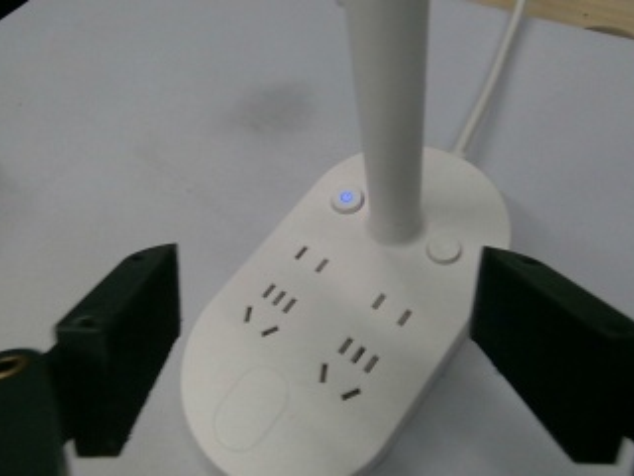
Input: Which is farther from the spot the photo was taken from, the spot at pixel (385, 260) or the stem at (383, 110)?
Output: My answer is the spot at pixel (385, 260).
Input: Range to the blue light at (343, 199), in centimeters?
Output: The depth is 21.6 centimeters.
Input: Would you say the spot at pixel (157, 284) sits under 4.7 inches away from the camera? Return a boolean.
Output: True
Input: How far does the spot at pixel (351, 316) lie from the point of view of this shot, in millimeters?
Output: Around 186 millimeters.
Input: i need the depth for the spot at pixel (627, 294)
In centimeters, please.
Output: Estimated at 20.1 centimeters.
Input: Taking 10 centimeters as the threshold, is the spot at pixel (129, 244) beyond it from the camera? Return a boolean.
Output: True
